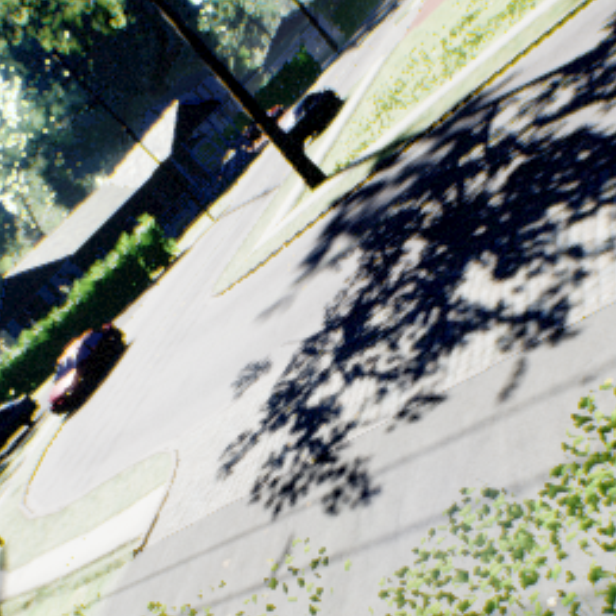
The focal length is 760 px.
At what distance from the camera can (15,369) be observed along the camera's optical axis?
5510 centimetres

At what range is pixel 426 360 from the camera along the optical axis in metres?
9.57

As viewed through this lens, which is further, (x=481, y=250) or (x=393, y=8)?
(x=393, y=8)

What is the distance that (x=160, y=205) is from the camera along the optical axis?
63278mm

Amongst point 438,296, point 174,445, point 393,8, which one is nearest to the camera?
point 438,296

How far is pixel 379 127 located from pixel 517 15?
547cm

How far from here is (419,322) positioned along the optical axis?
417 inches

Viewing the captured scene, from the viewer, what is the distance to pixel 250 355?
16.4 metres

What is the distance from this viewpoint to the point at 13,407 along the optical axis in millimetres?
38531

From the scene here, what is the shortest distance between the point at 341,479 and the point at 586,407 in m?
3.30

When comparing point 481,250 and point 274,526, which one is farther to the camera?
point 481,250

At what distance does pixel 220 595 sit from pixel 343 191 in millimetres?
14966

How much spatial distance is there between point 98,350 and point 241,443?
2145 cm

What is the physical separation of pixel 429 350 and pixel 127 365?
21378 mm

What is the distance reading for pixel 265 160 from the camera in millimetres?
51067

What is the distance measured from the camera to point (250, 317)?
1922 cm

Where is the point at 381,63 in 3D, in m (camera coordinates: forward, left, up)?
(40.36, -3.67, 11.73)

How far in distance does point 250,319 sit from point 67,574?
302 inches

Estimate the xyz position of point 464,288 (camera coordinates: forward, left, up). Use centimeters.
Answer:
(1033, -210, 18)

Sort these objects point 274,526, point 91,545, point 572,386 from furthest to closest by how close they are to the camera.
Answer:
1. point 91,545
2. point 274,526
3. point 572,386

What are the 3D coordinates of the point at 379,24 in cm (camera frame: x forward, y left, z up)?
(6468, -564, 2161)

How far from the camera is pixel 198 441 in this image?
1427cm
